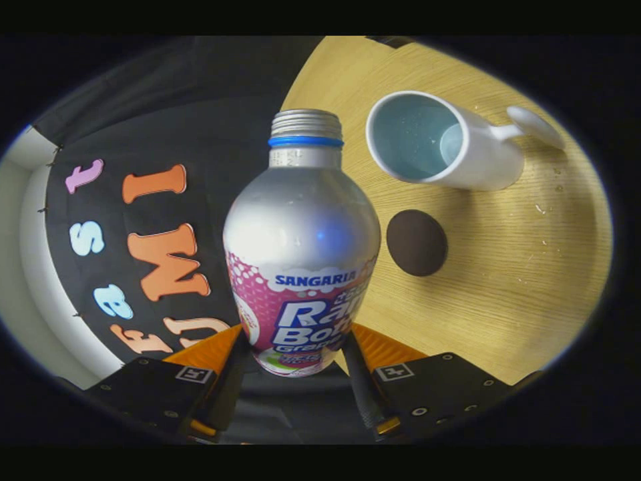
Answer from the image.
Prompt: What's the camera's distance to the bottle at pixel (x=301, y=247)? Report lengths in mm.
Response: 64mm

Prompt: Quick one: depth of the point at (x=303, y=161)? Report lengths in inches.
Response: 2.8in

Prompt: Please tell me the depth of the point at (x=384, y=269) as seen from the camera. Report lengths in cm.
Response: 30.8cm

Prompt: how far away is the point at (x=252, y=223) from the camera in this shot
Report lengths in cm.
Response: 6.5cm

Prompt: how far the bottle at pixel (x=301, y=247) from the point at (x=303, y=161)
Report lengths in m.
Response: 0.040m

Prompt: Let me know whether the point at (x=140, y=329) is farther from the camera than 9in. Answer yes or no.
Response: yes

